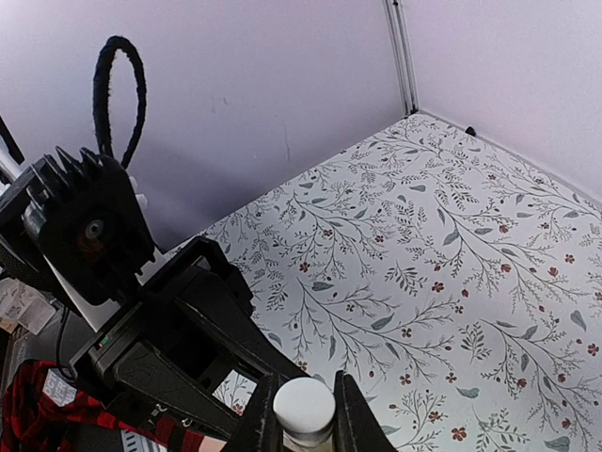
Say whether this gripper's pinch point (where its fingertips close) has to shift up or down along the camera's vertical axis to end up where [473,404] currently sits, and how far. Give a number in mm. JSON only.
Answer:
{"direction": "down", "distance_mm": 147}

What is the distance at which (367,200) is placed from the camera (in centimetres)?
56.8

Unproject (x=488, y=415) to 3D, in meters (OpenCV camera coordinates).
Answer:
(0.204, 0.209, 0.267)

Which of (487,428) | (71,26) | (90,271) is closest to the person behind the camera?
(90,271)

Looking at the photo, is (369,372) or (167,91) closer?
(369,372)

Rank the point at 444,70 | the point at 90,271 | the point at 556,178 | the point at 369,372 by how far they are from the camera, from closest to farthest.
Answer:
the point at 90,271, the point at 369,372, the point at 556,178, the point at 444,70

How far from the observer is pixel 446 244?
449mm

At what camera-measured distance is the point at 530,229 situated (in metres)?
0.409

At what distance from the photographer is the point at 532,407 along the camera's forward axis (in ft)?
0.824

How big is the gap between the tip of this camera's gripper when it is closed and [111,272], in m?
0.076

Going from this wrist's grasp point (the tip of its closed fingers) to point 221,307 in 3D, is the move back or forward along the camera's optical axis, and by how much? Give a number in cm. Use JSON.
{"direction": "forward", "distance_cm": 3.3}

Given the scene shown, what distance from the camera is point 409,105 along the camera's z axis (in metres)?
0.787

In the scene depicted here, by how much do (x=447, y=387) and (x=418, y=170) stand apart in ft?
1.322

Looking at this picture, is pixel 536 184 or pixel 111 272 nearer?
pixel 111 272

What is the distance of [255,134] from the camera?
66.8 cm

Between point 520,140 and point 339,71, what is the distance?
1.382 ft

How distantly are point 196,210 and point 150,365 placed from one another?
62.6cm

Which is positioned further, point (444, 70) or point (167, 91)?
point (444, 70)

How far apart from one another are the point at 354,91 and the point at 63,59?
0.627m

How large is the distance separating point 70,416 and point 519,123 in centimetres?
95.8

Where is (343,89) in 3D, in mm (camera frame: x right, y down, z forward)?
(97, -312, 700)

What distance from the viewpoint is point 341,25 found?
1.994 feet

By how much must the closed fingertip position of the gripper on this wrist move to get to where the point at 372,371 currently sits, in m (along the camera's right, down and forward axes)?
(0.084, 0.125, 0.261)

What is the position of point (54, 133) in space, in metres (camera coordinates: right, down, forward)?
(-0.472, -0.173, 0.467)

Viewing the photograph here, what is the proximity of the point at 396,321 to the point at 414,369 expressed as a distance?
2.79 inches

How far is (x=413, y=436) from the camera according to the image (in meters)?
0.283

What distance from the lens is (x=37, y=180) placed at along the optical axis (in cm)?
7.0
